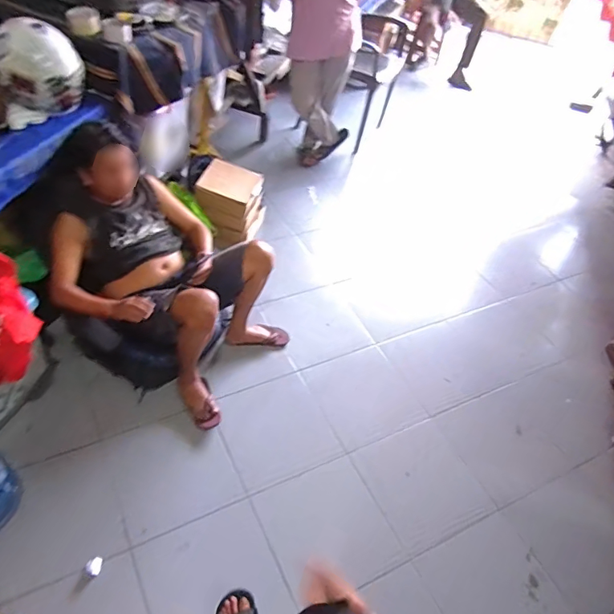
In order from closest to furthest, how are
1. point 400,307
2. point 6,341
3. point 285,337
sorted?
point 6,341 < point 285,337 < point 400,307

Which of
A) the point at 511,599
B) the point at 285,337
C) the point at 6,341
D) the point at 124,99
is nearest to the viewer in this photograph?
the point at 6,341

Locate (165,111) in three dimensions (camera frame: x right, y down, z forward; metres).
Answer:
(-0.622, -0.845, 2.015)

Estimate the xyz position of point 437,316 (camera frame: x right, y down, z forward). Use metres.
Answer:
(0.656, 0.060, 2.343)

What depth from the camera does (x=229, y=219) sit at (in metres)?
2.228

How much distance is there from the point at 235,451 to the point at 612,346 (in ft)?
5.894

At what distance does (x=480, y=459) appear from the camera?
1632 millimetres

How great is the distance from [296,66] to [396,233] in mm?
1063

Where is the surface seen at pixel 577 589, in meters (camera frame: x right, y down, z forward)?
(0.830, 0.874, 1.378)

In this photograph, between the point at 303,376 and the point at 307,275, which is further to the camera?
the point at 307,275

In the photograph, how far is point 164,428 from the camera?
5.214 ft

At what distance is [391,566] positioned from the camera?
57.01 inches

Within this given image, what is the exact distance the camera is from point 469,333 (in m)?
2.234

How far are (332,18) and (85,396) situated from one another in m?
2.196

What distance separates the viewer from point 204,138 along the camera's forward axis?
2462 millimetres

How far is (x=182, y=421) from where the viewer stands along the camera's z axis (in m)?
1.616

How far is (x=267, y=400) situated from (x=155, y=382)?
445 millimetres

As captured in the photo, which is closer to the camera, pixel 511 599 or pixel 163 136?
pixel 511 599

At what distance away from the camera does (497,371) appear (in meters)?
2.019

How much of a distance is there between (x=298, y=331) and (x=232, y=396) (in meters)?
0.501

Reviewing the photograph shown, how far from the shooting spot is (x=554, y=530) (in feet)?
4.891

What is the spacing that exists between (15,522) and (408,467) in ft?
4.271

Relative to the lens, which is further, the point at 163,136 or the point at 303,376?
the point at 163,136
